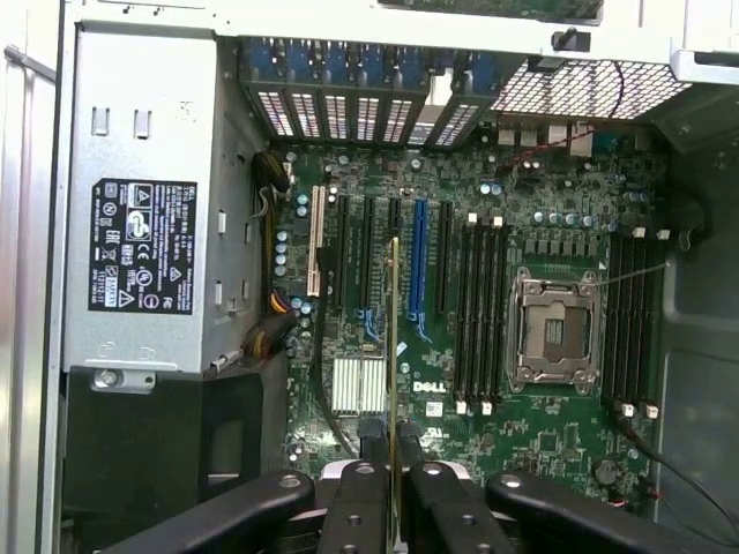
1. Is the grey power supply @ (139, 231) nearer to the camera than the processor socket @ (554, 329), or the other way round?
the grey power supply
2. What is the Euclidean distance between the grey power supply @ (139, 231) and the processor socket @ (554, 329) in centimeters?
31.3 cm
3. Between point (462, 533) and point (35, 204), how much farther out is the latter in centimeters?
29.3 cm
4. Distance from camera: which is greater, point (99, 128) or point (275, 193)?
point (275, 193)
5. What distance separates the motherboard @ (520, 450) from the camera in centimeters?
37.6 cm
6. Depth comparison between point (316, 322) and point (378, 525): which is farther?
point (316, 322)
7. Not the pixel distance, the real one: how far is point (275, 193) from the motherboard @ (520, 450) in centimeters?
28.9 cm
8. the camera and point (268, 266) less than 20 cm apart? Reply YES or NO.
NO
